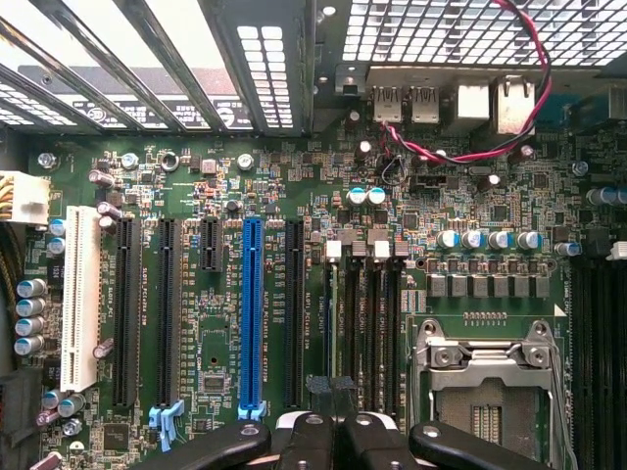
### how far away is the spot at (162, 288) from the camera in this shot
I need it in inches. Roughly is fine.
In camera coordinates, the spot at (162, 288) has a depth of 7in.

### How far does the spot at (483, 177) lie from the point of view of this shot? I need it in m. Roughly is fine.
The depth of the spot at (483, 177) is 0.19m.

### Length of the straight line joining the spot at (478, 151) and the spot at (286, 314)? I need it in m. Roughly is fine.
The distance from the spot at (478, 151) to the spot at (286, 314) is 0.13m.

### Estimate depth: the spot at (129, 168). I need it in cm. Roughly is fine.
The spot at (129, 168) has a depth from the camera of 20cm.

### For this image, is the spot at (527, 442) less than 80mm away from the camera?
no

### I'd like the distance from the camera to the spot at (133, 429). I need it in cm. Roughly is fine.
From the viewpoint of this photo, the spot at (133, 429) is 19cm away.

